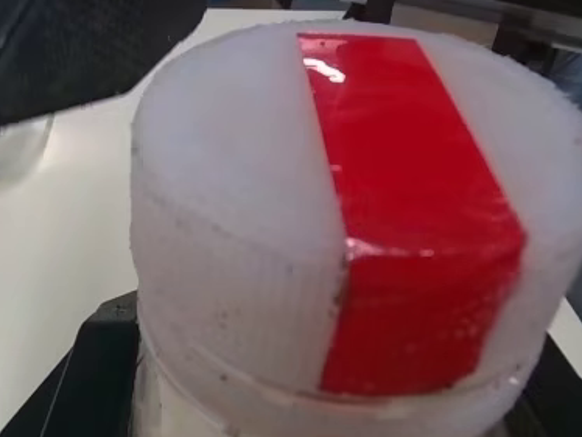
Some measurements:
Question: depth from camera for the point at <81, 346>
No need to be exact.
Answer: Maybe 7 cm.

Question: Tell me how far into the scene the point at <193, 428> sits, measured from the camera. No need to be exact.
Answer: It's about 6 cm away.

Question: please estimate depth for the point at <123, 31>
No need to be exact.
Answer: The depth is 7 cm.

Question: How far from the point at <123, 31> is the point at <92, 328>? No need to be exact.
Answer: Around 4 cm.

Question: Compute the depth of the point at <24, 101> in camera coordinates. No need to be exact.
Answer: Approximately 7 cm.

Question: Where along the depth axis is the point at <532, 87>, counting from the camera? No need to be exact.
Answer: Estimated at 6 cm.

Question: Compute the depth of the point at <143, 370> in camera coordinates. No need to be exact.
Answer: It's 7 cm away.

